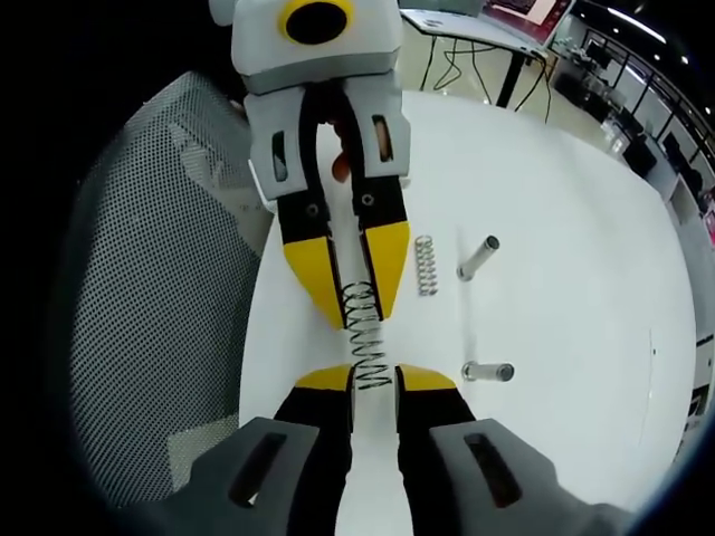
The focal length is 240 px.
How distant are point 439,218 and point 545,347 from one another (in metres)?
0.17

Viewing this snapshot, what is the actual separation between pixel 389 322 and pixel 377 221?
10.4 cm

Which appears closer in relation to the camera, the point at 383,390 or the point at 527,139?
the point at 383,390

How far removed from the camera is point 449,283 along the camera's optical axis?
19.7cm

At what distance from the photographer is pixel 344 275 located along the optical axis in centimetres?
20.1

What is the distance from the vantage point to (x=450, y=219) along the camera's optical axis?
0.737ft

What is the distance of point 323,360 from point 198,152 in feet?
0.69

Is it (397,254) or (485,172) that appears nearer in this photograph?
(397,254)

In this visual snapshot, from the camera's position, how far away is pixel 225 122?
172 millimetres

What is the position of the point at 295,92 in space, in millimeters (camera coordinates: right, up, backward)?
(-35, 85, -91)

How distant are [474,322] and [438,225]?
0.10m

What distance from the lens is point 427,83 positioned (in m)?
0.71

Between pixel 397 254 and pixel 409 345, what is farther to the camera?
pixel 409 345

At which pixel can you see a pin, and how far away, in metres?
(479,257), 0.162 metres

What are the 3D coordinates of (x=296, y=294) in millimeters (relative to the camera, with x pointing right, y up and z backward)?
(-59, -26, -195)

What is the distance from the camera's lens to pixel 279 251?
21.2 cm

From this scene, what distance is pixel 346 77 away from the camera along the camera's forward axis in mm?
91

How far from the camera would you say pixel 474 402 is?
0.15 m
